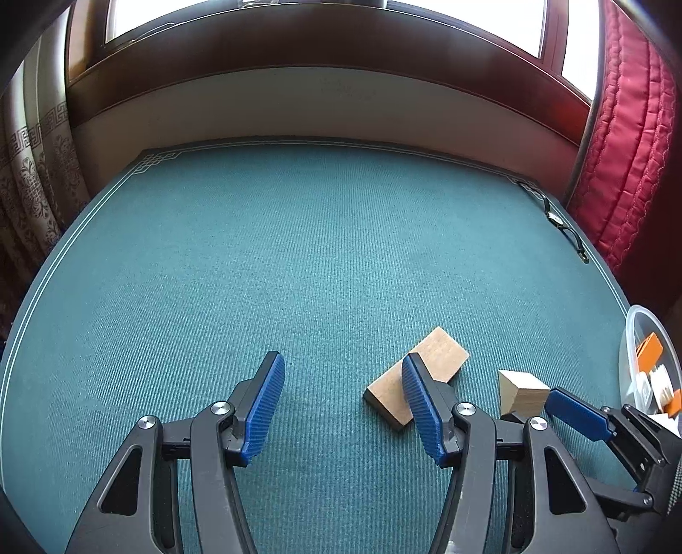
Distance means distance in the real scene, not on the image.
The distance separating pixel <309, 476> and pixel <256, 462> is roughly 1 inch.
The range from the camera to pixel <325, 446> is 4 inches.
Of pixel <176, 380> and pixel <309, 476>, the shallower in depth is pixel <309, 476>.
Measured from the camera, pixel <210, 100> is 12 inches away.
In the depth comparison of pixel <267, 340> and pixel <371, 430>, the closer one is pixel <371, 430>.
